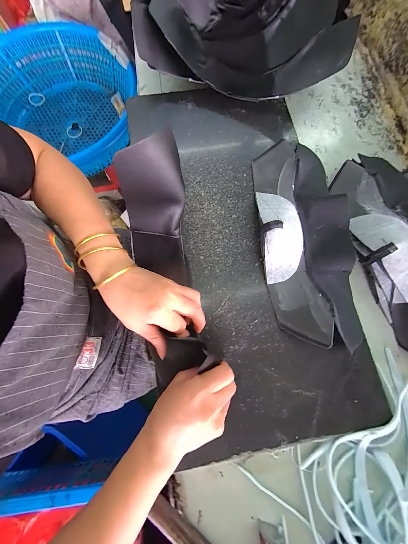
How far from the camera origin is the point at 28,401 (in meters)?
0.173

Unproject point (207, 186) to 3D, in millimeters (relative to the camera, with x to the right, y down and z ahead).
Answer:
(6, -143, 324)

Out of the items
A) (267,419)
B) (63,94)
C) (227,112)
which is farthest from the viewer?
(63,94)

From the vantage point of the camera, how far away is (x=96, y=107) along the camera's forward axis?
2.392ft

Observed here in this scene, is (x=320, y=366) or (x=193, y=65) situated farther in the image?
(x=193, y=65)

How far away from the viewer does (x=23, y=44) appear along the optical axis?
2.153 feet

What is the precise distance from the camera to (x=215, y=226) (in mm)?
309

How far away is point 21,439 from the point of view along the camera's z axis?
0.162 meters

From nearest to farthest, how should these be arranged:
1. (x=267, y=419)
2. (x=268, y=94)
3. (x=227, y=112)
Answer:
(x=267, y=419), (x=268, y=94), (x=227, y=112)

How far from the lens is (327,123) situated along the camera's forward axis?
1.300 ft

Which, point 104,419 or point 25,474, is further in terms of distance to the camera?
point 104,419

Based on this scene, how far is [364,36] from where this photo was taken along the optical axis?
17.37 inches

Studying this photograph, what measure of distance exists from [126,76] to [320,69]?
2.185 feet

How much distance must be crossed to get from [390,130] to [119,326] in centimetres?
65.7

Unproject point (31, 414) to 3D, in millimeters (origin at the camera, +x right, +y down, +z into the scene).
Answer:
(-154, 127, 173)

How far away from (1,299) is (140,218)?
0.470ft

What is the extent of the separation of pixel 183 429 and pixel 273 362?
140 millimetres

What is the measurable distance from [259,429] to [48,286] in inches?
11.60

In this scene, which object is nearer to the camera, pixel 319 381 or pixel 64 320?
pixel 64 320

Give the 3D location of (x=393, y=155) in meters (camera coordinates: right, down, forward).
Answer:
(0.375, -0.231, 0.384)

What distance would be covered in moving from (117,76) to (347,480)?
1.166 meters

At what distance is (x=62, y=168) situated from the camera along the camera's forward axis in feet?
0.827

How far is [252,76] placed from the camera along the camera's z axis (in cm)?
34.9
